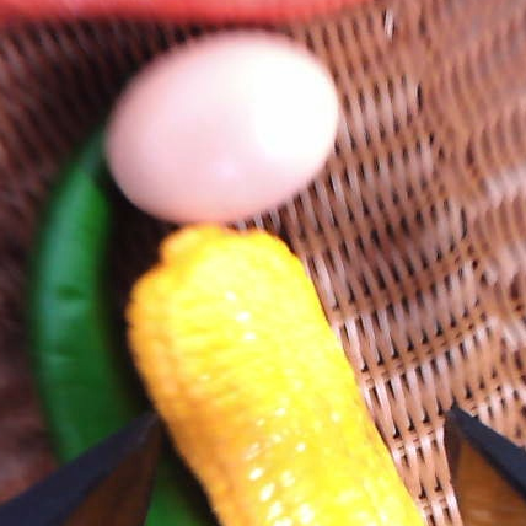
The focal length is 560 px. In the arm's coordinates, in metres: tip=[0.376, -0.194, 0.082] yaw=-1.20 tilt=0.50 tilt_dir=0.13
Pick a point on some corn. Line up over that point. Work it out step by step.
Corn: pixel (250, 379)
Spot straight below the gripper: (305, 422)
Offset right in the picture ~ -0.012 m
Offset up in the picture ~ 0.010 m
Picture right, in the arm's axes = (cos(yaw), sin(yaw)) = (cos(-1.20), sin(-1.20)) = (0.362, -0.932)
Picture up, in the arm's axes = (-sin(yaw), cos(yaw)) = (0.932, 0.362)
Move = offset right * picture right + offset up * picture up = -0.012 * (0.362, -0.932) + 0.010 * (0.932, 0.362) = (0.005, 0.015) m
Goal = tip + move = (0.376, -0.194) + (0.005, 0.015) = (0.381, -0.179) m
Length of the move = sqrt(0.005**2 + 0.015**2) = 0.016 m
Lined up to begin with (within 0.02 m)? 0.016 < 0.02, so yes
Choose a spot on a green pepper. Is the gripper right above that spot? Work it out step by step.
Green pepper: pixel (89, 391)
Spot straight below the gripper: (305, 422)
Offset right in the picture ~ -0.052 m
Offset up in the picture ~ 0.007 m
Picture right, in the arm's axes = (cos(yaw), sin(yaw)) = (cos(-1.20), sin(-1.20)) = (0.362, -0.932)
Picture up, in the arm's axes = (-sin(yaw), cos(yaw)) = (0.932, 0.362)
Move = offset right * picture right + offset up * picture up = -0.052 * (0.362, -0.932) + 0.007 * (0.932, 0.362) = (-0.012, 0.051) m
Goal = tip + move = (0.376, -0.194) + (-0.012, 0.051) = (0.364, -0.143) m
Length of the move = sqrt((-0.012)**2 + 0.051**2) = 0.052 m
Lined up (within 0.02 m)? 0.052 >= 0.02, so no
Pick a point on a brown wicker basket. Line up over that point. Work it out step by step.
Brown wicker basket: pixel (489, 229)
Spot straight below the gripper: (305, 422)
Offset right in the picture ~ 0.067 m
Offset up in the picture ~ 0.057 m
Picture right, in the arm's axes = (cos(yaw), sin(yaw)) = (cos(-1.20), sin(-1.20)) = (0.362, -0.932)
Picture up, in the arm's axes = (-sin(yaw), cos(yaw)) = (0.932, 0.362)
Move = offset right * picture right + offset up * picture up = 0.067 * (0.362, -0.932) + 0.057 * (0.932, 0.362) = (0.077, -0.042) m
Goal = tip + move = (0.376, -0.194) + (0.077, -0.042) = (0.453, -0.236) m
Length of the move = sqrt(0.077**2 + (-0.042)**2) = 0.088 m
Lined up to begin with (within 0.02 m)? 0.088 >= 0.02, so no
